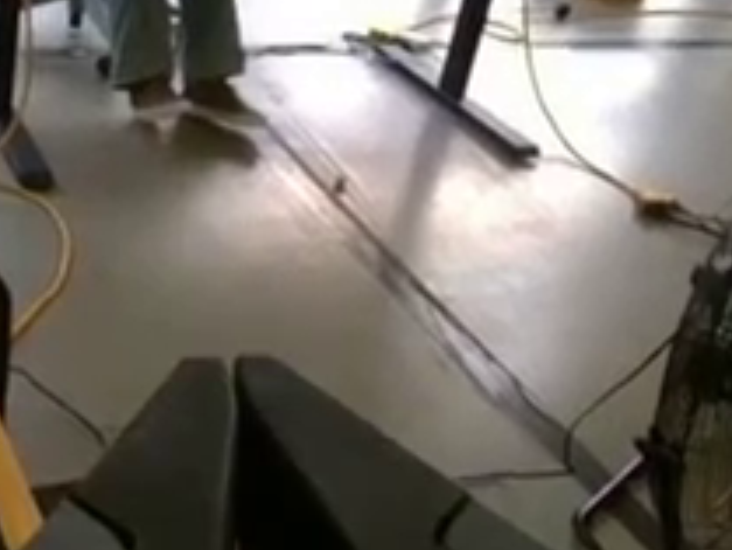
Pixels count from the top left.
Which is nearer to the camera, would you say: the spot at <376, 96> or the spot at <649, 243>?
The spot at <649, 243>.
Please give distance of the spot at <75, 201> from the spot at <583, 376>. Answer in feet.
~3.6 feet.
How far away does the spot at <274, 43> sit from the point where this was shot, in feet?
~11.4 feet.
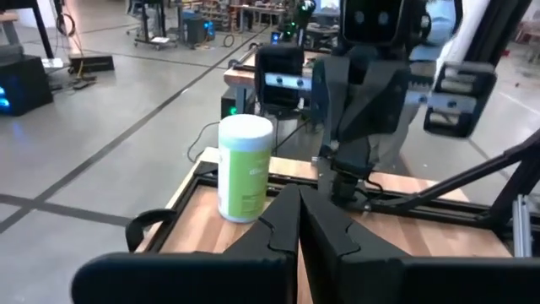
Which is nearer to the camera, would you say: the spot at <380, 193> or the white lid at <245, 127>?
The white lid at <245, 127>.
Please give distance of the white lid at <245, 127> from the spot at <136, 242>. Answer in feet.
~1.0 feet.
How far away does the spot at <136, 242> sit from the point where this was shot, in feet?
~1.8 feet.
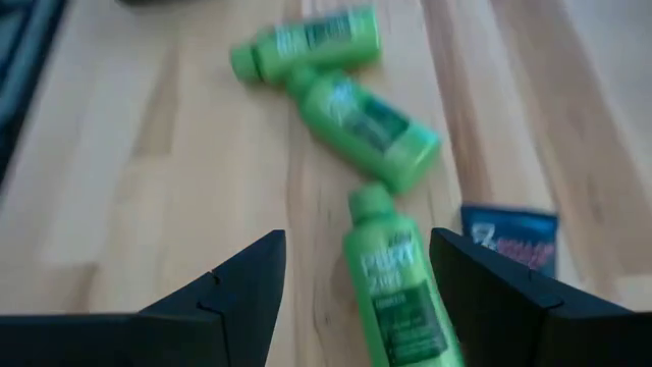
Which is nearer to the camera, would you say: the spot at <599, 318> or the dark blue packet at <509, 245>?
The spot at <599, 318>.
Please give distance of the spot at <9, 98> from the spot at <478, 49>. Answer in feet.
~1.2 feet.
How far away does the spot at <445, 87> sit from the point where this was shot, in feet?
~0.7 feet.
